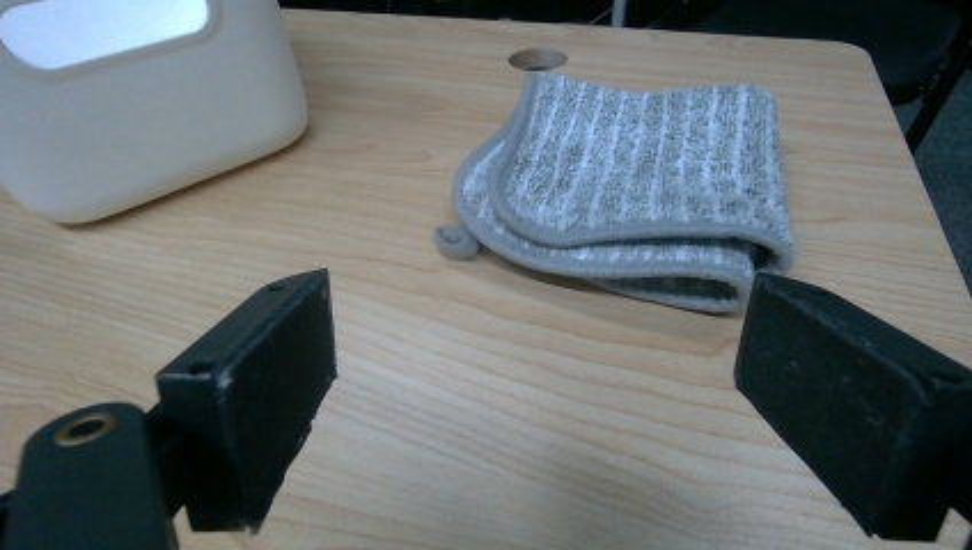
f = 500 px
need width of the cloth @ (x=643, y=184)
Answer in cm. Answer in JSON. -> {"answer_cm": 15.1}
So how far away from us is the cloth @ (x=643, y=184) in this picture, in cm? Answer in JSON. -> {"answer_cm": 24.2}
